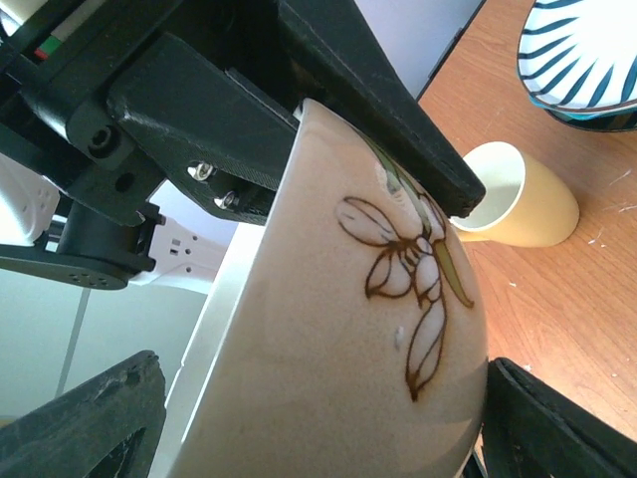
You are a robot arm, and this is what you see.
**Where would you grab the pale yellow mug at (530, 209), its left or right side, to pull it in toward the middle of the image?**
Left.

**To centre the pale yellow mug in the photo, should the pale yellow mug be slid right or left, as seen from the camera?**
Left.

